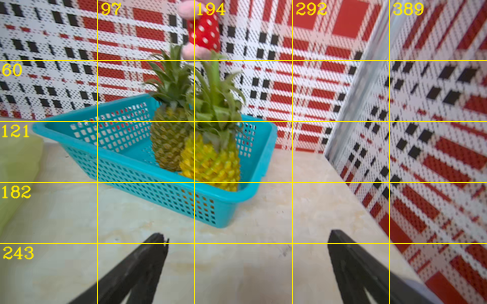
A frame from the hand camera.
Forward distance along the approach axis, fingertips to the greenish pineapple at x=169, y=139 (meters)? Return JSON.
{"answer_m": 0.237}
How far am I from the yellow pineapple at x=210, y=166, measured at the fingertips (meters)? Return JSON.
{"answer_m": 0.156}
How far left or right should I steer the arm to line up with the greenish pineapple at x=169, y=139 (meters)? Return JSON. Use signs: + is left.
{"left_m": 0.149}
